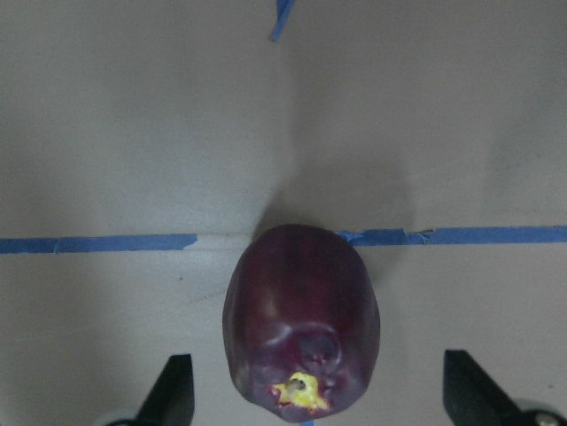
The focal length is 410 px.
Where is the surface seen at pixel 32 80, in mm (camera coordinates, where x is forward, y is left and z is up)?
(195, 120, 63)

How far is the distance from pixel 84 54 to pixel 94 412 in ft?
0.802

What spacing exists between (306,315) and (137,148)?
0.118 metres

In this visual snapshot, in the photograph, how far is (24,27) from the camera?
0.605 feet

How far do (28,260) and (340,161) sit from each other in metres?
0.189

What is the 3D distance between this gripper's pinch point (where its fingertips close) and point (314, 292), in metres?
0.026

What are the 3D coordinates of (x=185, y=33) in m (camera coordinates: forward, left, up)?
(0.181, 0.044, 0.079)

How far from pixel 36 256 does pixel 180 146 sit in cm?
11.4

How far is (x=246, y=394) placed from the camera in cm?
17.2

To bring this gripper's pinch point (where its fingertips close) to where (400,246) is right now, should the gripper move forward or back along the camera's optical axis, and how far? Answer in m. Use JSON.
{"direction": "forward", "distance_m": 0.059}

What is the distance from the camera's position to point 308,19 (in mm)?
175

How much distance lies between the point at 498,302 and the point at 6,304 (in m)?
0.295

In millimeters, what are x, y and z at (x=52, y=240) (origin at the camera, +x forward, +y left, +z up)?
(233, 132, -16)

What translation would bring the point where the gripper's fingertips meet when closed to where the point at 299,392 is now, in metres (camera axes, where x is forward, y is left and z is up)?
(0.003, 0.006, -0.013)

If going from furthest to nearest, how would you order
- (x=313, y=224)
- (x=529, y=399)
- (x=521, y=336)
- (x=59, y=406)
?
(x=59, y=406)
(x=529, y=399)
(x=521, y=336)
(x=313, y=224)

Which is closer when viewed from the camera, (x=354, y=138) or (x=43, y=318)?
(x=354, y=138)

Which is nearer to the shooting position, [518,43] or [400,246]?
[518,43]

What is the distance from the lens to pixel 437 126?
0.625ft

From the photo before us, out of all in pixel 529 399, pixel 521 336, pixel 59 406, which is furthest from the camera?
pixel 59 406

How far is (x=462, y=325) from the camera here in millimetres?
238

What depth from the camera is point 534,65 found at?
0.578ft

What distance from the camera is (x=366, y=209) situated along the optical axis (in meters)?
0.211

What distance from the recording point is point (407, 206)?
20.9 centimetres

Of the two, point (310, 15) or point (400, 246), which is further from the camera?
point (400, 246)

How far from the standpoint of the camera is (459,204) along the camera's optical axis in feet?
0.676

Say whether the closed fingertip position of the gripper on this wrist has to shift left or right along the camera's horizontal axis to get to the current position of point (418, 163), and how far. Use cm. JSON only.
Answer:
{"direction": "right", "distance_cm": 5.2}

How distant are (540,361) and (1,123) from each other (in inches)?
12.86
